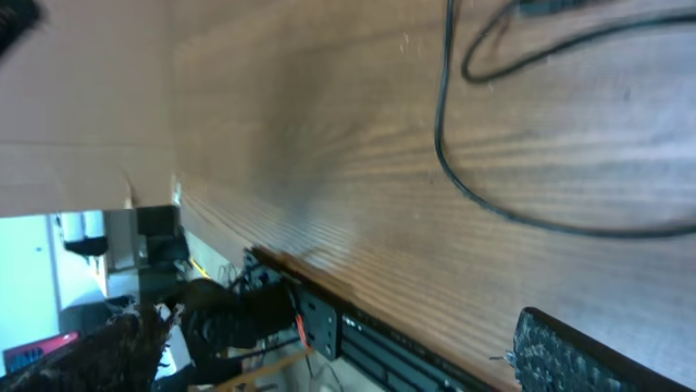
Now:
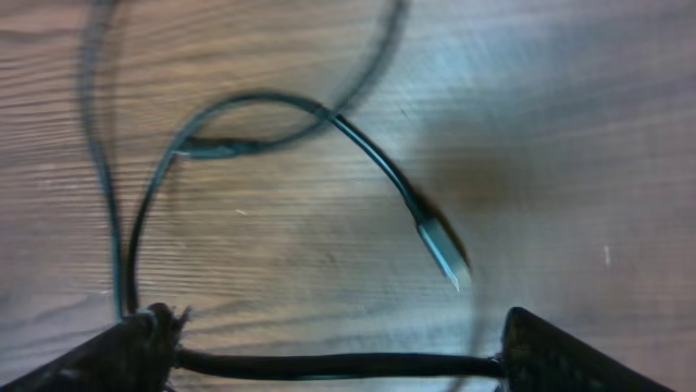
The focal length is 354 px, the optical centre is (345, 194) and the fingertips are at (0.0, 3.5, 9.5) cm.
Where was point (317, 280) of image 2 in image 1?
[605, 113]
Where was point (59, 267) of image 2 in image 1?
[394, 106]
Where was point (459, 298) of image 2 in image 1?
out of view
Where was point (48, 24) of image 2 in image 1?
out of view
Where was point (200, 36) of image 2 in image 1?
out of view
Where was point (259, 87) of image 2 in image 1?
out of view
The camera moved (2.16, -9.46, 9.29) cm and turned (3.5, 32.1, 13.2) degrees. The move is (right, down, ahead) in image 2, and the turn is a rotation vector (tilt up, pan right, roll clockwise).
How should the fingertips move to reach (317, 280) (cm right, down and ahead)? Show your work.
Same point in image 1: (605, 113)
Lens distortion: small
Without the rotation = (605, 113) rotated by (-3.5, -32.1, -13.2) degrees = (354, 123)
Shift in y = 123 - 280 = -157 px
Pixels from centre = 123 - 194 = -71 px
Depth = (focal length · move down - pixels from centre · move ahead) / shift = (354 · (-9.46) - (-71) · 9.29) / (-157) = (-3348.84 - (-659.59)) / (-157) = -2689.25 / (-157) = 17.1 cm
Right of the camera = (x - centre x) · depth / focal length = (317 - 345) · 17.1 / 354 = -1.4 cm
Down from the camera = (y - centre y) · depth / focal length = (280 - 194) · 17.1 / 354 = 4.2 cm
From the fingertips = (right, down, depth) - fingertips = (-1.4, 4.2, 17.1) - (0.0, 3.5, 9.5) = (-1.4, 0.7, 7.6) cm
Would the fingertips close on that exact spot? no
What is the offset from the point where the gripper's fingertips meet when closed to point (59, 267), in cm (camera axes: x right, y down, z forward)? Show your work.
Same point in image 1: (394, 106)
Lens distortion: small
Without the rotation = (394, 106) rotated by (-3.5, -32.1, -13.2) degrees = (166, 136)
Shift in y = 136 - 267 = -131 px
Pixels from centre = 136 - 194 = -58 px
Depth = (focal length · move down - pixels from centre · move ahead) / shift = (354 · (-9.46) - (-58) · 9.29) / (-131) = (-3348.84 - (-538.82)) / (-131) = -2810.02 / (-131) = 21.5 cm
Right of the camera ≈ -17.6 cm
Down from the camera ≈ 4.5 cm
From the fingertips = (right, down, depth) - fingertips = (-17.6, 4.5, 21.5) - (0.0, 3.5, 9.5) = (-17.6, 1.0, 12.0) cm
Would the fingertips close on that exact spot? no
